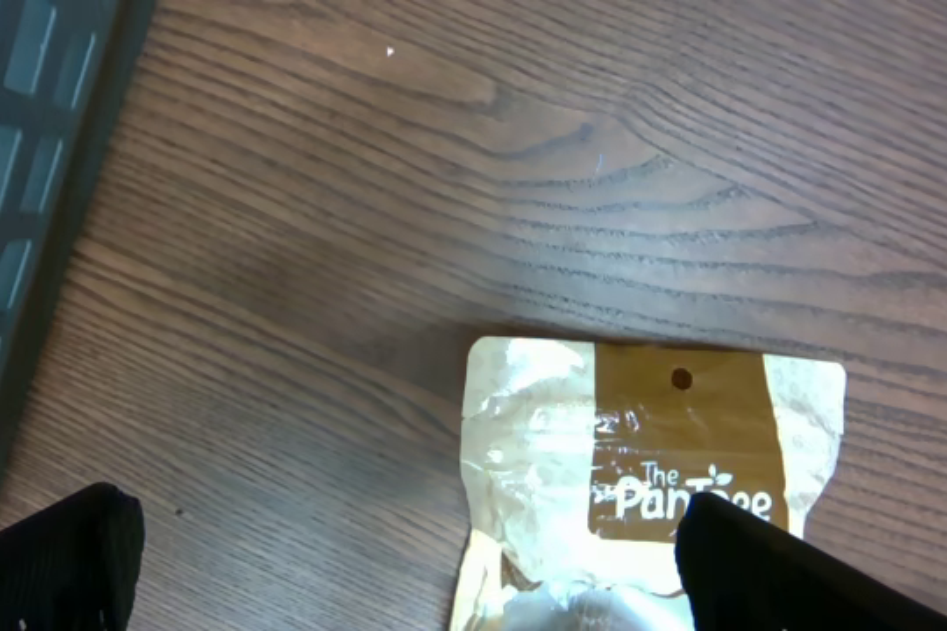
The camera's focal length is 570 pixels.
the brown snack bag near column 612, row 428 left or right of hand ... Right.
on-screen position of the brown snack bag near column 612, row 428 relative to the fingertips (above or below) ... Above.
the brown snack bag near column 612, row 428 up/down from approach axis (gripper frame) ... 1.7 inches down.
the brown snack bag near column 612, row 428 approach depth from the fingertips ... 3.3 inches.
